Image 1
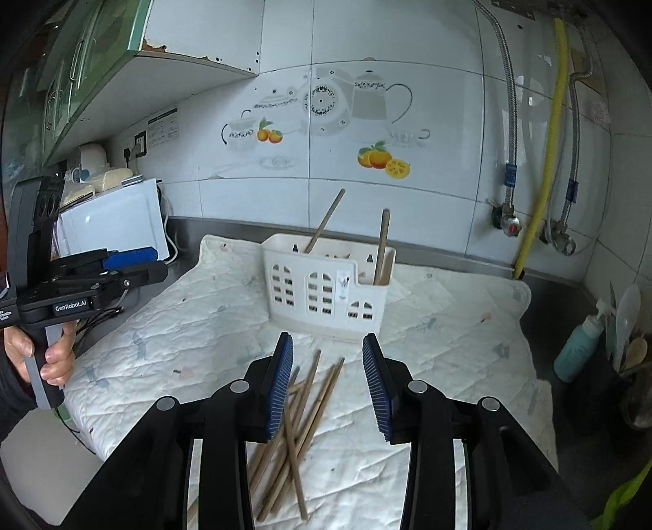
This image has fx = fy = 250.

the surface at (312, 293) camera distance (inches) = 14.5
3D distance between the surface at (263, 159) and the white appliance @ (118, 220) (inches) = 15.7
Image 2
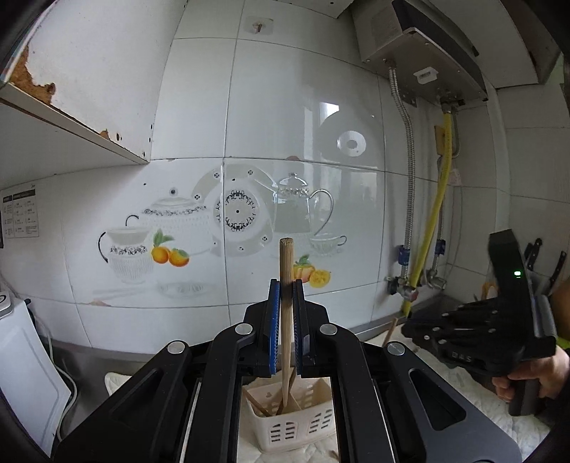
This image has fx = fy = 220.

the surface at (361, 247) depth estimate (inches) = 17.2
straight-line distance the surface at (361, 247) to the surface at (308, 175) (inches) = 7.4
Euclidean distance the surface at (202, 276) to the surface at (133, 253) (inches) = 5.0
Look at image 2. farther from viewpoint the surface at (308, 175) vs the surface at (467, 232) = surface at (467, 232)
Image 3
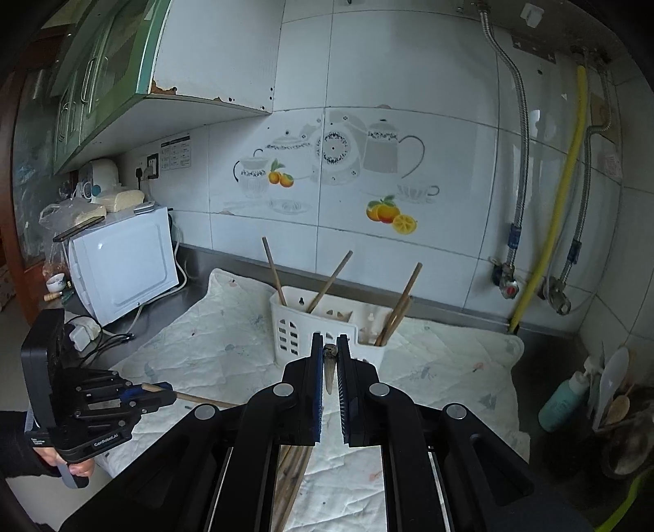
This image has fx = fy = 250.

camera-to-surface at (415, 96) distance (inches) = 13.5
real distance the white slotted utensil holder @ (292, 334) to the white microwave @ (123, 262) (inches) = 19.2
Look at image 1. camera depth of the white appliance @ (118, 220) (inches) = 17.9
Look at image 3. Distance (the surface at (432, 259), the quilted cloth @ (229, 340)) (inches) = 17.5
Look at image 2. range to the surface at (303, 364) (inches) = 2.5
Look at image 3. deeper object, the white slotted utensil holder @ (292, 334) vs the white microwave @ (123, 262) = white microwave
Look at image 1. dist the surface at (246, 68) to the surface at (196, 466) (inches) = 25.9
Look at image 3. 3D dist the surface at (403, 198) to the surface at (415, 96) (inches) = 7.8
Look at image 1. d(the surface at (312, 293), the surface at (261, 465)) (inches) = 9.6
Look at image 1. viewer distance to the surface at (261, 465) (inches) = 8.0
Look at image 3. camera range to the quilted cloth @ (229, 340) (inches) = 19.5
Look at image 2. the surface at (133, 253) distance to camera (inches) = 11.6
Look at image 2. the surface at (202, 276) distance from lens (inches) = 13.4
